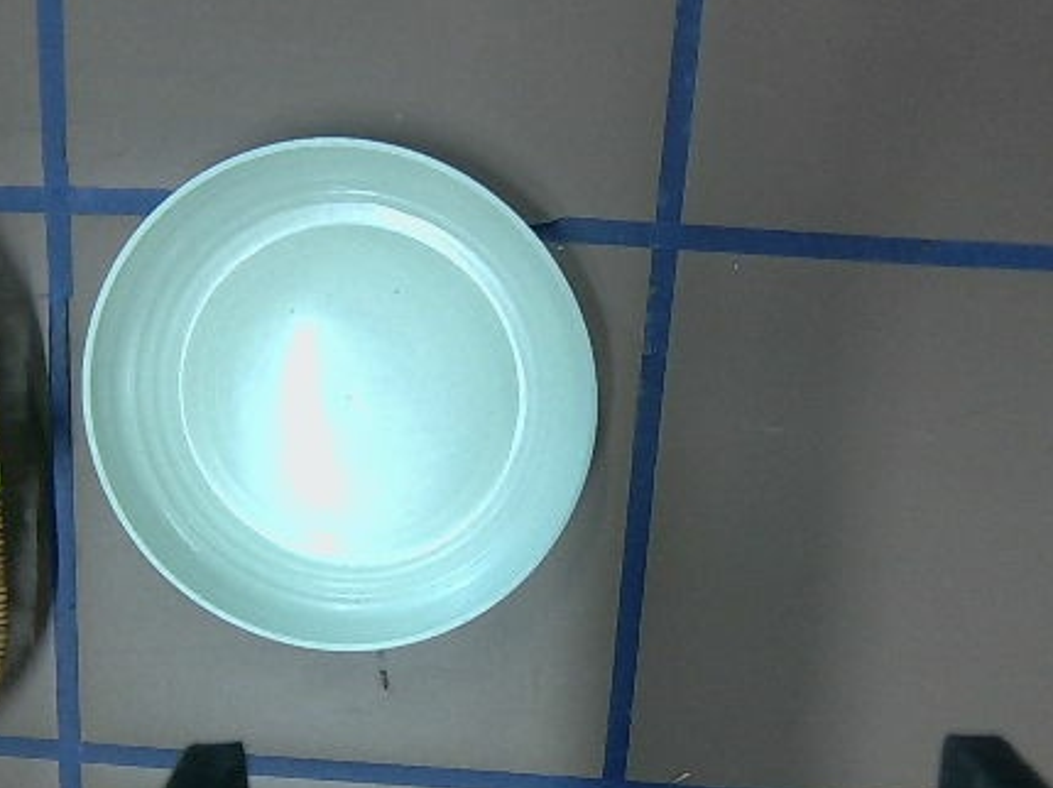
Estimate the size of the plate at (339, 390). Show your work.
Real span ≈ 19.7 cm
Edges: (84, 394), (596, 394)
Span in pixels = 596 − 84 = 512 px
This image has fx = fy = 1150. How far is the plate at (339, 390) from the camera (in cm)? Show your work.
Distance = focal length × real span ÷ span in pixels = 1150 × 19.7 ÷ 512 = 44.2 cm
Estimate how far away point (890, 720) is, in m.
0.49
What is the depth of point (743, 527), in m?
0.47
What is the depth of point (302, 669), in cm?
49.0
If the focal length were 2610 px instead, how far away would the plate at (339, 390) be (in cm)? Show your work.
Distance = focal length × real span ÷ span in pixels = 2610 × 19.7 ÷ 512 = 100.4 cm
